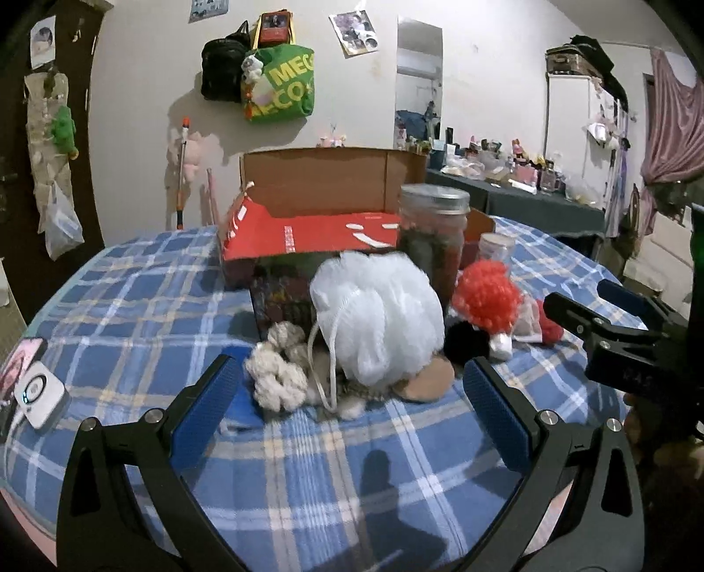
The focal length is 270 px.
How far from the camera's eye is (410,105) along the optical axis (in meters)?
1.244

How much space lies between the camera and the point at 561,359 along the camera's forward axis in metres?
0.197

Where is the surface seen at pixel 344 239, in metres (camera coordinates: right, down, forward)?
(-0.008, -0.066, 0.423)

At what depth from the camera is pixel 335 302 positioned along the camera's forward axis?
0.540 ft

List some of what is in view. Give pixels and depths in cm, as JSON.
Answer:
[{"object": "knot", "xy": [277, 379], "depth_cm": 16.3}, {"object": "pouf", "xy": [374, 321], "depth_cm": 15.1}]

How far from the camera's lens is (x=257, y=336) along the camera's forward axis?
0.227 meters

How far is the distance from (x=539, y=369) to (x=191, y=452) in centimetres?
25.5

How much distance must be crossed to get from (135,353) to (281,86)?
1167 millimetres

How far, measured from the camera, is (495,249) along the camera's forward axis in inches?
9.62

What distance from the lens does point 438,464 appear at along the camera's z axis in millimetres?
130

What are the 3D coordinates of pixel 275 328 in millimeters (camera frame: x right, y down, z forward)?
(-56, 37, 200)

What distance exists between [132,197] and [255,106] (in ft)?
2.764

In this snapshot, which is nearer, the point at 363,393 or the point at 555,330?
the point at 363,393

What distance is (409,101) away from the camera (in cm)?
123.3

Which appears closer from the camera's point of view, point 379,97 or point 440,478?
point 440,478

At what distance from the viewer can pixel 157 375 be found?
17.2 cm

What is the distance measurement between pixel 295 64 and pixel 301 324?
120.4 cm

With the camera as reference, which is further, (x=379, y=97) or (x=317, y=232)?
(x=379, y=97)
